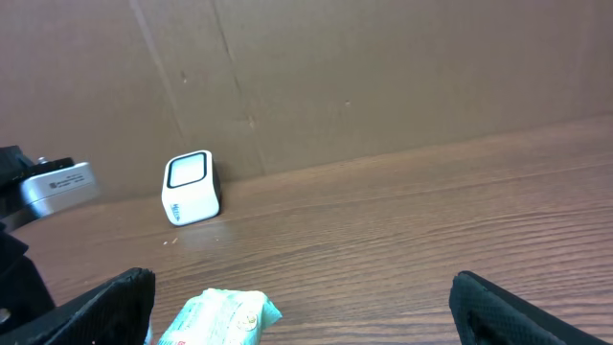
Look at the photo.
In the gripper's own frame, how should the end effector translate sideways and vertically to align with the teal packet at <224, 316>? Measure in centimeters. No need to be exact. left: 5 cm and down: 8 cm
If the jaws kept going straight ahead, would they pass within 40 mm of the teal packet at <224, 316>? no
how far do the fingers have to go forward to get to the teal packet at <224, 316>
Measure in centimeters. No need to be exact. 6 cm
